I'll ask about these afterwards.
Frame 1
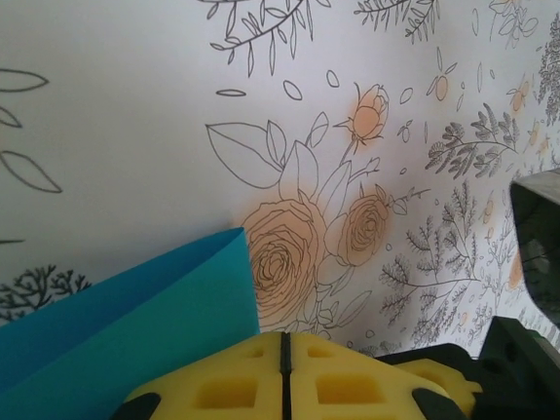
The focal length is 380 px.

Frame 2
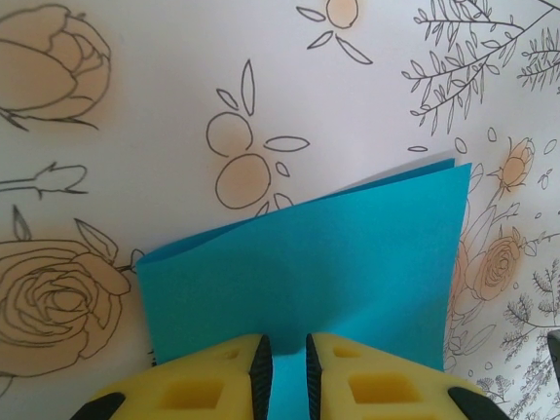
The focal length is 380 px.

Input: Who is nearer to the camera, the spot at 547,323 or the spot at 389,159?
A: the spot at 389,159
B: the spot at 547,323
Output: A
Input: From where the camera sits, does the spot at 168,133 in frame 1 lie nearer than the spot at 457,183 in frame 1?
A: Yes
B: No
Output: A
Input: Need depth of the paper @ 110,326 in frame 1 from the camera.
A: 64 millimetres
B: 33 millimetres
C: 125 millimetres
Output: A
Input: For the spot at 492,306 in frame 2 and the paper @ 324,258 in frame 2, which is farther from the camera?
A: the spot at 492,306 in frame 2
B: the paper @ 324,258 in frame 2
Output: A
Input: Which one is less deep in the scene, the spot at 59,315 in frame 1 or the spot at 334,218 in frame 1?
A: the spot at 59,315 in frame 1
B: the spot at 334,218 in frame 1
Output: A
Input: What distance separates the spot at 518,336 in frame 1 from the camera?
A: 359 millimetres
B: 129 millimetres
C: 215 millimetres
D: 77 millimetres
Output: B
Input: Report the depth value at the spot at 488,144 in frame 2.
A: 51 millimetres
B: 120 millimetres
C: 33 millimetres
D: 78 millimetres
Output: B
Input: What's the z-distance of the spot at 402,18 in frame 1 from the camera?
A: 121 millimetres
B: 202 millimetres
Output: A
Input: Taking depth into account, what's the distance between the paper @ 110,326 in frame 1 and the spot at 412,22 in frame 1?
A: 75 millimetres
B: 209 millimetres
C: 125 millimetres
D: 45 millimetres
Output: C
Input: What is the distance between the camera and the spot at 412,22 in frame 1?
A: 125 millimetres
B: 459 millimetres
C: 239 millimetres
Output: A
